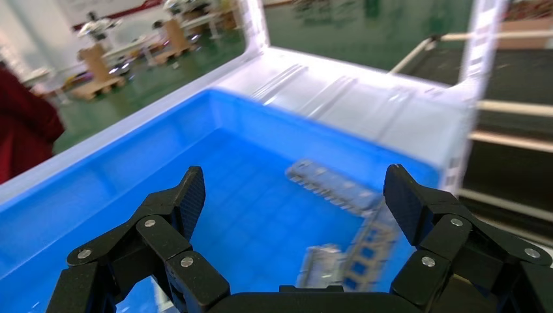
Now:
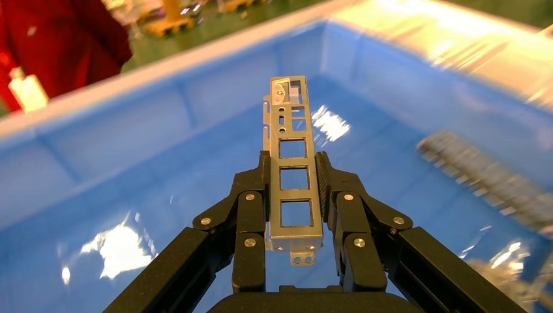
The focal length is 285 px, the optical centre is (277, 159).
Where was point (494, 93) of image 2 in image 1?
[320, 130]
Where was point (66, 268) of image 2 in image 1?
out of view
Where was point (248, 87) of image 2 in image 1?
[157, 152]
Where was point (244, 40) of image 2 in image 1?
[156, 110]
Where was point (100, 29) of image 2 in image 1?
[22, 110]
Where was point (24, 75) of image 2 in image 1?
out of view
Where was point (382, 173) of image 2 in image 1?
[265, 198]
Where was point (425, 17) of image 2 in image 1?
[302, 65]
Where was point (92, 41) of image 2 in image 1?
[14, 123]
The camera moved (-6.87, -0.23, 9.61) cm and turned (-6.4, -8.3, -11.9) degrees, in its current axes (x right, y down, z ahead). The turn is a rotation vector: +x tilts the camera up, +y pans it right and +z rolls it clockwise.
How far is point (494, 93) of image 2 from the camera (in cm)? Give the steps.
Same point in image 1: (320, 130)
Lens distortion: small
With the camera's turn undone = (320, 130) rotated by (6.4, 8.3, 11.9) degrees = (373, 110)
Parallax in x = 373 - 494 = -121 px
Pixels from centre = 373 - 277 = 96 px
Depth = (focal length * move right - pixels from centre * move ahead) / parallax = (285 * (-6.87) - 96 * 9.61) / (-121) = (-1957.95 - 922.56) / (-121) = -2880.51 / (-121) = 23.8 cm
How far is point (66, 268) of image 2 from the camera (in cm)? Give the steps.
Same point in image 1: out of view, so can't triangulate
Depth by eye ~ 22.5 cm
